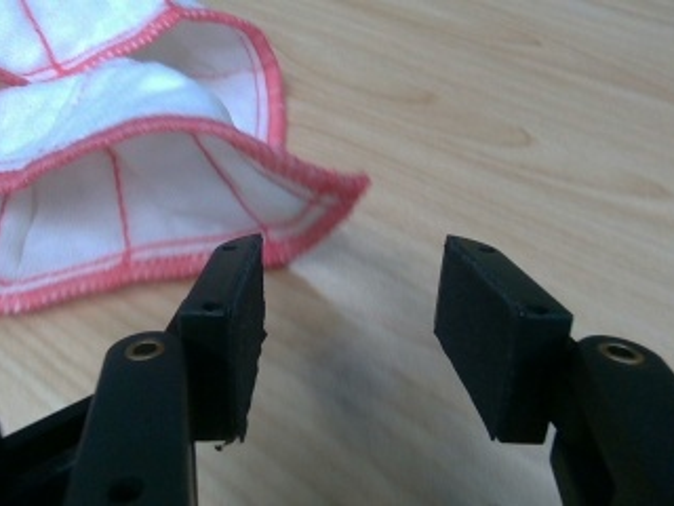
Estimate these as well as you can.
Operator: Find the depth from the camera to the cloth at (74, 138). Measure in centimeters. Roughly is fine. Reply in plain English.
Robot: Maybe 12cm.
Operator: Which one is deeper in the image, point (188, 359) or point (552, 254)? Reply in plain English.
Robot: I'd go with point (552, 254).
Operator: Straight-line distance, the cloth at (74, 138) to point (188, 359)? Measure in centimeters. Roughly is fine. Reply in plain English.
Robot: That's roughly 8cm.
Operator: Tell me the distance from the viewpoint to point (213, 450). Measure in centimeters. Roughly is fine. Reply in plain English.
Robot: Close to 12cm.
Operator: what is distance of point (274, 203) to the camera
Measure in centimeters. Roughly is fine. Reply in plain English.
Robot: 15cm.
